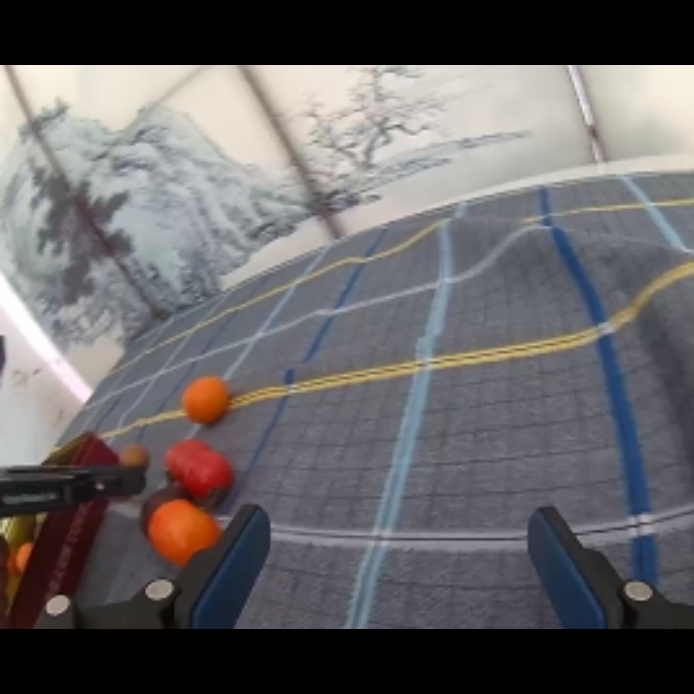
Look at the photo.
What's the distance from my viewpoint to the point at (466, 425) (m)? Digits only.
0.175
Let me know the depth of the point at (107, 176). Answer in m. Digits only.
0.691
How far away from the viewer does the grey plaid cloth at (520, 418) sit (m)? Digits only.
0.162
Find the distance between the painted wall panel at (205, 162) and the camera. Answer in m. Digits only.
0.673
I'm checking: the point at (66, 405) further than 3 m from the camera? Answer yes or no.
No
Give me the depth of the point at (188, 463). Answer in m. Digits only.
0.223
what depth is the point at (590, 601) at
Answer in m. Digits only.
0.053
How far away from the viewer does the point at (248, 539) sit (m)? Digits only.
0.091
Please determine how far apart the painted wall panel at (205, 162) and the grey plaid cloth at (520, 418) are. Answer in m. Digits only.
0.740
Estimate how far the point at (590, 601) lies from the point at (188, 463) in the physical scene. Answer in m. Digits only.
0.226
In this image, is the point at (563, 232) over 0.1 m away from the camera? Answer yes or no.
Yes
